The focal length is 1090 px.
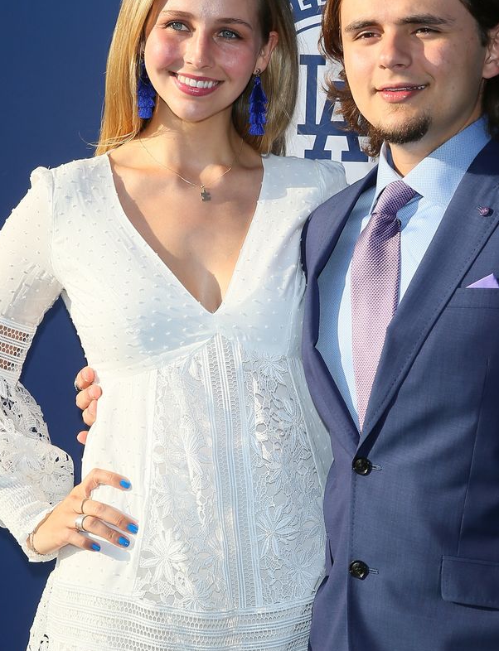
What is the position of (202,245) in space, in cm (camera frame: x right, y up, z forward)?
(-8, 14, 197)

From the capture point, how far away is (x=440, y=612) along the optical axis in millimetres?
1497

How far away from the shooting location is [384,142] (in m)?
1.87

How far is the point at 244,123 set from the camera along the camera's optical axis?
224 centimetres

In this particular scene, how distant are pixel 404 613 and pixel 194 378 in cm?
55

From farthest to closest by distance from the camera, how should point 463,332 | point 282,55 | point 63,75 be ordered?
1. point 63,75
2. point 282,55
3. point 463,332

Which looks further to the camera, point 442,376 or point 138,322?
point 138,322

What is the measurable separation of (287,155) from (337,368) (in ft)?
3.42

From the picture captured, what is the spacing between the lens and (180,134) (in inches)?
83.0

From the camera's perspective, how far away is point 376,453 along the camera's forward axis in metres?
1.55

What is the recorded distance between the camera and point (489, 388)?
1.47m

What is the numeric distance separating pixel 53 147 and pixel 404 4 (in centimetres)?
126

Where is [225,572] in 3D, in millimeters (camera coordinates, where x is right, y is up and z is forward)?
(-40, -405, 1759)

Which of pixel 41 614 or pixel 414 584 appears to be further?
pixel 41 614

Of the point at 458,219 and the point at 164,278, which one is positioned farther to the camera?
the point at 164,278

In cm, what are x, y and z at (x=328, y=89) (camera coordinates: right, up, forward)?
(17, 51, 236)

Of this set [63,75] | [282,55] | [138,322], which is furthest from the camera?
[63,75]

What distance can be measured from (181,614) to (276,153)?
1018 mm

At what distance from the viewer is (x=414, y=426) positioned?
1.52 meters

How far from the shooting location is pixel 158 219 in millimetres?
1978

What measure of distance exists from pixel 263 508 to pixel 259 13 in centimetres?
94

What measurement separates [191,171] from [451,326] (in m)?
0.75

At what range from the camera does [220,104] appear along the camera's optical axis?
80.1 inches
